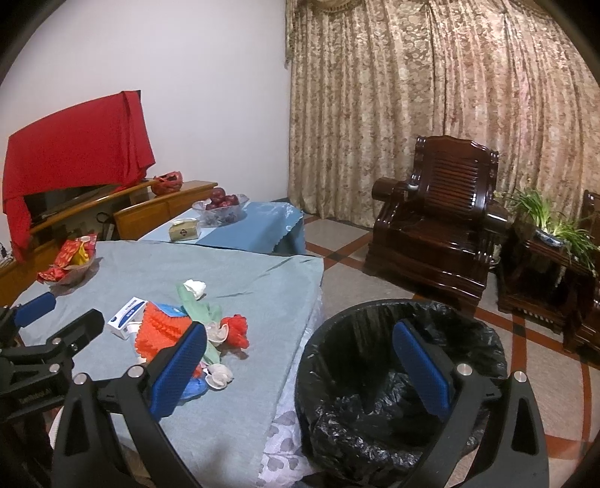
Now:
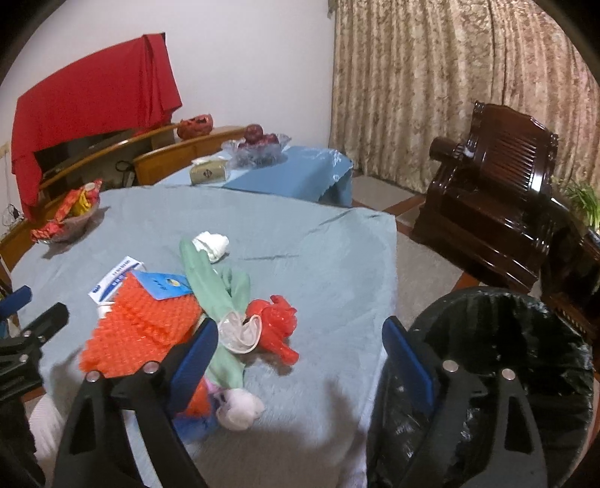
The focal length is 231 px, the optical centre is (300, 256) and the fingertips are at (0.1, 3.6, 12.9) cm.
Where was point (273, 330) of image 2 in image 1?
[235, 331]
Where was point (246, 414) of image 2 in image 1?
[222, 376]
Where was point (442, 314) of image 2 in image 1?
[343, 319]
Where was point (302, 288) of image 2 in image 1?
[253, 311]
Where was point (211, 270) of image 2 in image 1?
[197, 302]
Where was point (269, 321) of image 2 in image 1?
[233, 326]
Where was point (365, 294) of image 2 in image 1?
[291, 312]
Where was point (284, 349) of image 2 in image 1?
[241, 340]
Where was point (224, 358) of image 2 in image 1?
[208, 347]
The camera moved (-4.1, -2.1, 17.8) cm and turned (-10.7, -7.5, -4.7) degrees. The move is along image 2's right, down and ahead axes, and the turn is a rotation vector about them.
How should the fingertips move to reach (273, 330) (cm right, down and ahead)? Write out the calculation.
Match in image 1: (235, 331)
Lens distortion: too large to triangulate
Estimated depth ≈ 19.4 cm
Right of the camera ≈ -2.4 cm
Down from the camera ≈ 6.5 cm
From the fingertips = (right, down, depth) − fingertips = (-2.4, 6.5, 19.4) − (0.1, 3.6, 12.9) = (-2.5, 2.9, 6.5) cm
Between the fingers? no
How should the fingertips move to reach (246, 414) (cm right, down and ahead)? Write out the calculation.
Match in image 1: (222, 376)
Lens distortion: noticeable, but triangulation still works here
With the camera's turn undone = (222, 376) rotated by (10.7, 7.5, 4.7) degrees = (252, 318)
Shift in y = 318 − 414 = -96 px
Pixels from centre = 318 − 256 = 62 px
Depth = (focal length × move down − pixels from centre × move ahead) ÷ shift = (231 × (-2.1) − 62 × 17.8) ÷ (-96) = (-485.1 − 1103.6) ÷ (-96) = -1588.7 ÷ (-96) = 16.5 cm
Right of the camera ≈ -4.7 cm
Down from the camera ≈ 14.0 cm
From the fingertips = (right, down, depth) − fingertips = (-4.7, 14.0, 16.5) − (0.1, 3.6, 12.9) = (-4.8, 10.4, 3.6) cm
Between the fingers? no
